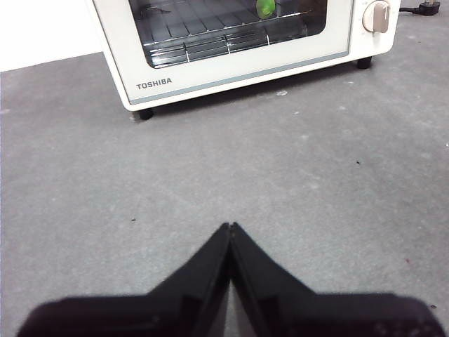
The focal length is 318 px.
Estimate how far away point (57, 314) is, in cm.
5.3
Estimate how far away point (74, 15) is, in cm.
63.3
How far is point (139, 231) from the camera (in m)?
0.276
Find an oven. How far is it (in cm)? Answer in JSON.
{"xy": [231, 74], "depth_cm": 40.0}
